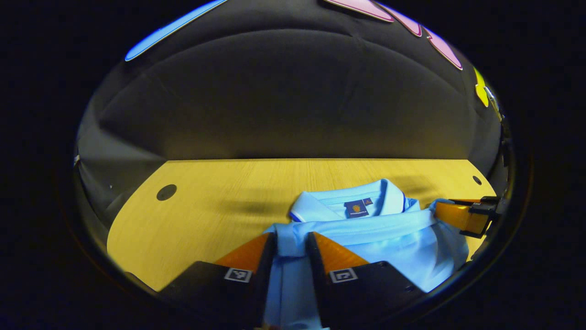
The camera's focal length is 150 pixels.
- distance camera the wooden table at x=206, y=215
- 172 mm
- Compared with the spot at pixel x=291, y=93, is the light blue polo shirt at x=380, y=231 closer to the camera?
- Yes
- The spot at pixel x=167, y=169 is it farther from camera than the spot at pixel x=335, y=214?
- Yes
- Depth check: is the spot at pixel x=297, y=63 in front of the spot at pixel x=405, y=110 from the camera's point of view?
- Yes
